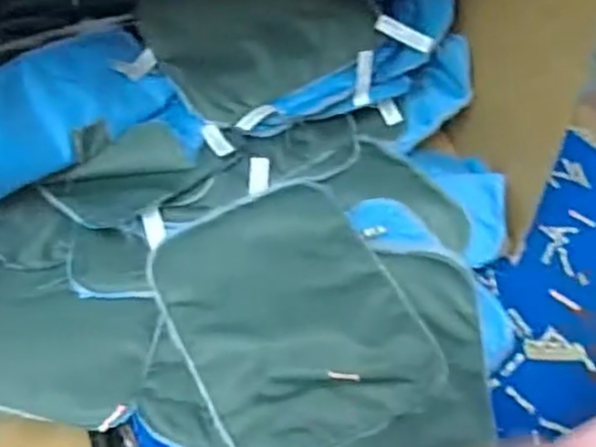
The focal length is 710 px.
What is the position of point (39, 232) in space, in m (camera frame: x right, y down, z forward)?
(-0.236, 0.007, 0.633)

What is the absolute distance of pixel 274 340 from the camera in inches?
22.20

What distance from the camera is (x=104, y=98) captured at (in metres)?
0.627

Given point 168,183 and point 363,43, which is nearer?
point 168,183

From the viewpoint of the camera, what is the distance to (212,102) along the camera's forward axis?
0.667 meters

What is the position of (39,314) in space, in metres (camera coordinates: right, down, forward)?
(-0.220, 0.076, 0.596)

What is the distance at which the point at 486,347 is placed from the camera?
1.903 feet

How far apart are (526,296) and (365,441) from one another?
232 millimetres

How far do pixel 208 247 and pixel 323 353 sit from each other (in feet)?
0.428

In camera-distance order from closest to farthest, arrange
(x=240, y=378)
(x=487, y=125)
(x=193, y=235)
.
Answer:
(x=240, y=378)
(x=193, y=235)
(x=487, y=125)

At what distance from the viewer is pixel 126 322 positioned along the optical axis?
1.951 feet

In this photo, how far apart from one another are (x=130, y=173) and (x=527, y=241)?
381 millimetres

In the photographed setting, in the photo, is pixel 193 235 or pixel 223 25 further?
pixel 223 25

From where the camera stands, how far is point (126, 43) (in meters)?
0.666

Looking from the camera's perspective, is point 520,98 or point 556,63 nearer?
point 556,63

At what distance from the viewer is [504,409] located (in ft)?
1.913

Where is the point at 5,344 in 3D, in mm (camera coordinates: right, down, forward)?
(-245, 100, 586)

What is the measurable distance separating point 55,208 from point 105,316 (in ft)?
0.385

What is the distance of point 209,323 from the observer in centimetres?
57.3

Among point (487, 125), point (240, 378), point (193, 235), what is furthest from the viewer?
point (487, 125)

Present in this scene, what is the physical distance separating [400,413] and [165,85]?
36.0 cm

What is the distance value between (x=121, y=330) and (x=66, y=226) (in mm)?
119

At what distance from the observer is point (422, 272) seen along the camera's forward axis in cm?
60.8
